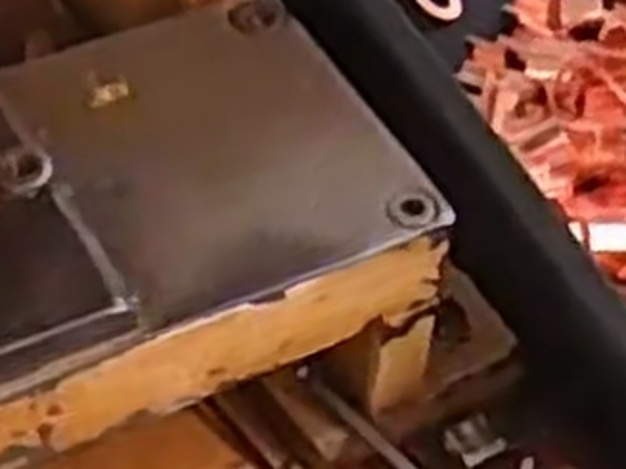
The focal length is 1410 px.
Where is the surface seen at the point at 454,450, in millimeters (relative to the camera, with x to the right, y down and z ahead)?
(36, 55, 354)

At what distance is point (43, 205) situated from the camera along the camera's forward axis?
0.280 metres

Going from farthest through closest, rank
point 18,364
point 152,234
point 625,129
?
point 625,129, point 152,234, point 18,364

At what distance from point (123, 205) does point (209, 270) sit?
0.025 m

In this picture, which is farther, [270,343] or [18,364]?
[270,343]

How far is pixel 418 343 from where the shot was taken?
329mm

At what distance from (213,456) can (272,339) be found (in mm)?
53

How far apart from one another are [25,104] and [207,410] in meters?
0.086

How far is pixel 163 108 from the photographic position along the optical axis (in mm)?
315

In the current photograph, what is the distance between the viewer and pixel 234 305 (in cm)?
28.3

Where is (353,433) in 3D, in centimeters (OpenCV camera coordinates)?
(1.0, 4.9, 34.6)

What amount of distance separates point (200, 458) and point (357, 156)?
0.277ft

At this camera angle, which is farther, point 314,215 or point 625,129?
point 625,129

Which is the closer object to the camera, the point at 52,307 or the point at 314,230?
the point at 52,307

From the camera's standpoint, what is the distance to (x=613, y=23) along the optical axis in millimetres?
454

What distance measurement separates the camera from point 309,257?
0.291 m

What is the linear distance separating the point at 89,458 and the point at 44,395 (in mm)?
69

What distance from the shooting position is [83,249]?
27.4cm

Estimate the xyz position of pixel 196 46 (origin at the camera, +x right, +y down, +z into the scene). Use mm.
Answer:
(-27, -43, 330)

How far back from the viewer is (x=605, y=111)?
41.3cm

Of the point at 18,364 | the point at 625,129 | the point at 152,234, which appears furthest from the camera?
the point at 625,129

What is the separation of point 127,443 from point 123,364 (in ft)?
0.221

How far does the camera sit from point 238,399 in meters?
0.343
